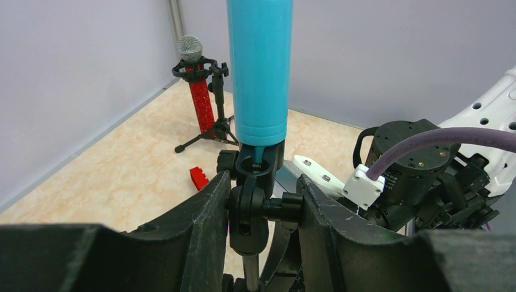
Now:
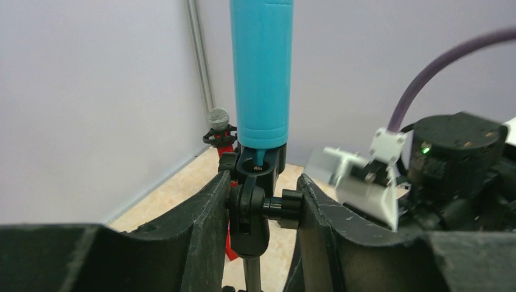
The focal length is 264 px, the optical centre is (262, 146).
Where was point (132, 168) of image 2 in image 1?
[91, 100]
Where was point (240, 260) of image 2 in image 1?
hidden
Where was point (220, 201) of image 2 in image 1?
on the gripper
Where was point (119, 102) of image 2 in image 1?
[66, 19]
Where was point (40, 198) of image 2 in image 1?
out of view
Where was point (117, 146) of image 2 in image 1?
[70, 74]
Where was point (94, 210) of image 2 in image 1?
[50, 146]
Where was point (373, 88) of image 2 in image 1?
[362, 26]
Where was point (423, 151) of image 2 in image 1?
moved
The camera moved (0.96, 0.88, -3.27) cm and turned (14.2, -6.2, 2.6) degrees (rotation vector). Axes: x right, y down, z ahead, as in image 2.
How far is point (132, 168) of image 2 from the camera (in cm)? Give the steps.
In image 1: (91, 100)
Lens distortion: small
Corrected for the turn = (91, 100) rotated by (-14.2, 6.2, -2.6) degrees = (130, 173)
Disparity in y = 173 - 168 = 5 px, too small to triangulate
Depth ≈ 71.5 cm
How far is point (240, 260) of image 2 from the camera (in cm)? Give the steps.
In image 1: hidden, so can't triangulate
Depth ≈ 52.5 cm
